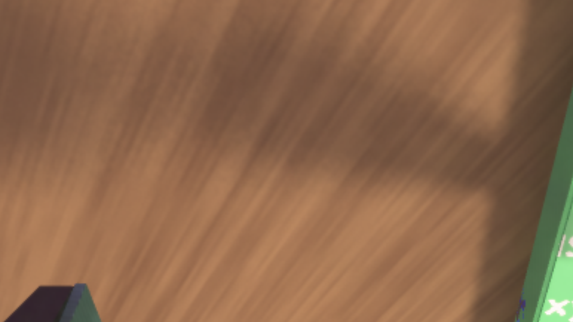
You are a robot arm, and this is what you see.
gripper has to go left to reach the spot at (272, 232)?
Yes
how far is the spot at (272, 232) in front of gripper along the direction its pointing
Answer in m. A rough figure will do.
The spot at (272, 232) is 0.03 metres ahead.
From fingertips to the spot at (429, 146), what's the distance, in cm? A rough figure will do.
The fingertips are 4 centimetres from the spot at (429, 146).
